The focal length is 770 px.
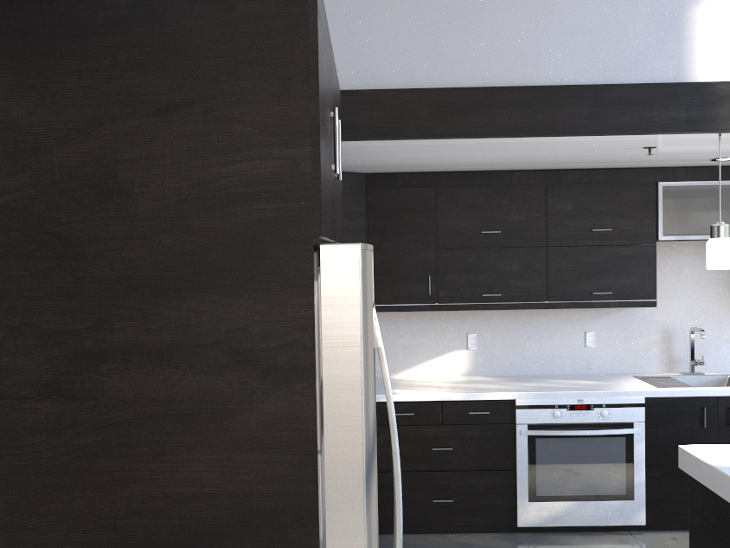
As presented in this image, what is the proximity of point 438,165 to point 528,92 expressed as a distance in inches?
67.7

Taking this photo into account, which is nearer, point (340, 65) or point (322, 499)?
point (322, 499)

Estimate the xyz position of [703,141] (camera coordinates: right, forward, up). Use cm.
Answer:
(170, 387, 66)

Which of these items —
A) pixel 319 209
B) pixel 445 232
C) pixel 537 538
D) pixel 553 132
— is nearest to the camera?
pixel 319 209

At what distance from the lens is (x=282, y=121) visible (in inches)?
43.9

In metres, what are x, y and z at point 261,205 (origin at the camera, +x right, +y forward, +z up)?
(-0.15, 1.12, 0.10)

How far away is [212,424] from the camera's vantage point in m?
1.13

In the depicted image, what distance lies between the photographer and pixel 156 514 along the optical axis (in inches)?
44.5

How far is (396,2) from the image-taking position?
9.90 ft

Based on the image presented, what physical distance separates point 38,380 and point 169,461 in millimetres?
227

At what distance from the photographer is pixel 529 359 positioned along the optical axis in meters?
5.38

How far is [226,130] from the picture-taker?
1116 mm

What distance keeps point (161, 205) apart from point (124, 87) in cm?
18

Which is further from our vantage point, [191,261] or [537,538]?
[537,538]

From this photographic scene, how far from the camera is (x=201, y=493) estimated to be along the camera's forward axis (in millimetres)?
1129

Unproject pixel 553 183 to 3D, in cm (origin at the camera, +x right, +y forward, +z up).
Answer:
(123, 502, 59)

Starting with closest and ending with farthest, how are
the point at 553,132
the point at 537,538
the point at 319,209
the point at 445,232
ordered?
1. the point at 319,209
2. the point at 553,132
3. the point at 537,538
4. the point at 445,232

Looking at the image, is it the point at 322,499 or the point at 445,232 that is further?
the point at 445,232

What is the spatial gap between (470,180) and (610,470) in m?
2.01

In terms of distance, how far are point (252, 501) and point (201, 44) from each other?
672 millimetres

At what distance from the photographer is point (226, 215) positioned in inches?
44.1

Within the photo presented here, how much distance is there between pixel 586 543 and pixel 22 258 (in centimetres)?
424

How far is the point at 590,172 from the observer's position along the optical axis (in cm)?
501
